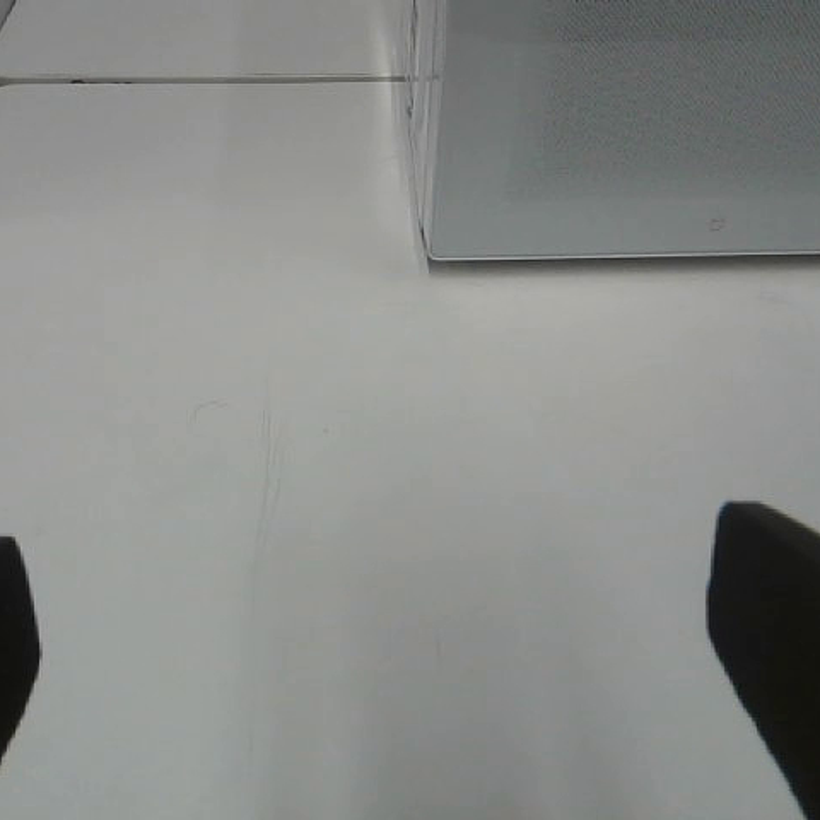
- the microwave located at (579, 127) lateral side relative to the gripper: right
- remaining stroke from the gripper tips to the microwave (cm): 37.2
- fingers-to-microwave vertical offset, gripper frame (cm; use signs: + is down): -3.4
